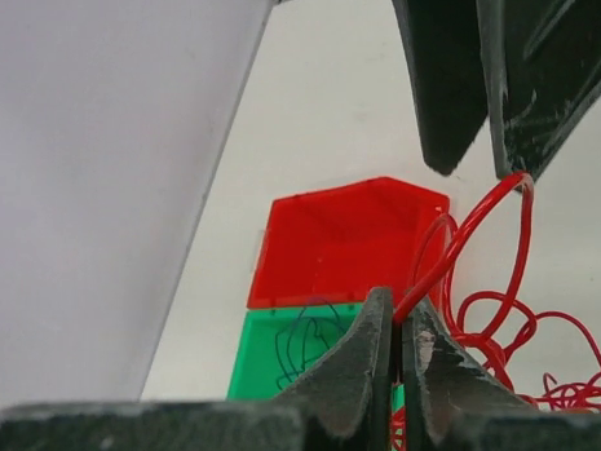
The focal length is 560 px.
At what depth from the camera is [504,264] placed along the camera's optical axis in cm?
48.0

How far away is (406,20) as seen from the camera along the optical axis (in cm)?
20.6

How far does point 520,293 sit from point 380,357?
1.323 ft

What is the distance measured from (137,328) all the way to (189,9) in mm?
457

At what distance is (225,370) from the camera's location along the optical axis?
64.9 cm

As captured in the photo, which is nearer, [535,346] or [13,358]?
[535,346]

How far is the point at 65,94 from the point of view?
71.3cm

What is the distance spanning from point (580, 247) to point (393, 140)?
0.261m

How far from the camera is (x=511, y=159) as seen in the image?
15.0 cm

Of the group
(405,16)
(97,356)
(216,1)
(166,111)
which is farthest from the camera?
(216,1)

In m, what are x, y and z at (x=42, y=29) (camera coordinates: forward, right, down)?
(0.699, -0.288, -0.224)

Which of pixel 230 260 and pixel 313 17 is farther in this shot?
pixel 313 17

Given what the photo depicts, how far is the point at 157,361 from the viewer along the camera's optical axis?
2.400ft

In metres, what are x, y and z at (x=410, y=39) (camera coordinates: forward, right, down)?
(0.206, 0.041, -0.070)

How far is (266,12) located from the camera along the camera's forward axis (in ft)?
3.175

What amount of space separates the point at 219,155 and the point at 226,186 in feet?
0.280

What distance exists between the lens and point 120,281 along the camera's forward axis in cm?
74.6

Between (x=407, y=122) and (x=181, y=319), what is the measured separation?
37.2 cm

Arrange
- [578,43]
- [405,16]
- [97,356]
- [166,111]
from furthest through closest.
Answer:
[166,111], [97,356], [405,16], [578,43]

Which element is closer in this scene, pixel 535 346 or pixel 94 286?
pixel 535 346

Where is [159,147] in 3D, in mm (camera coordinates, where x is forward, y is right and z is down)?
(802, -185, -105)

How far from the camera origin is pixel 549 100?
14.7 cm

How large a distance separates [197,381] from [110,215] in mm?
235
